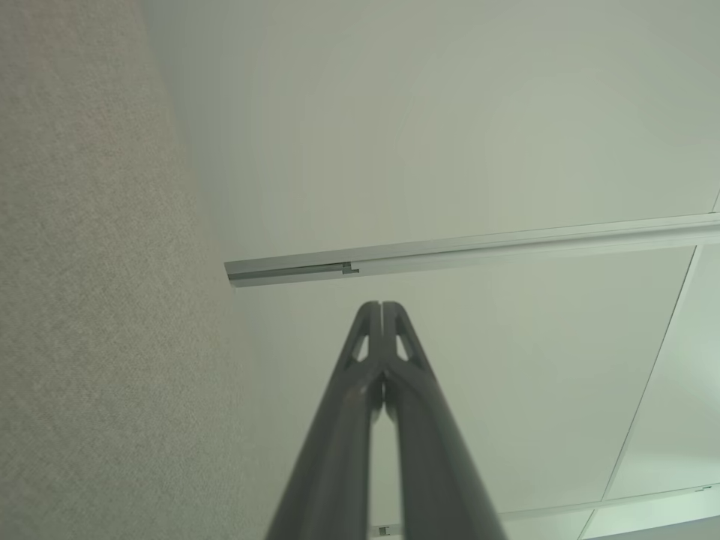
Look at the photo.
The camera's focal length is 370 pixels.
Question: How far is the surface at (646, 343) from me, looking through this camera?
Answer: Estimated at 86.0 cm.

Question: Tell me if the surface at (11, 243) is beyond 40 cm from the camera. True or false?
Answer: false

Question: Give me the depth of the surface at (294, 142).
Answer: It's 63.5 cm away.

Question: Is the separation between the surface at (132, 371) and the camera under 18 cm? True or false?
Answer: false

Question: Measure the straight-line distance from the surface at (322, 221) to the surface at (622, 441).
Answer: It comes to 111.3 cm.

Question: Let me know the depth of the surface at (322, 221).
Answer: About 70.3 cm.

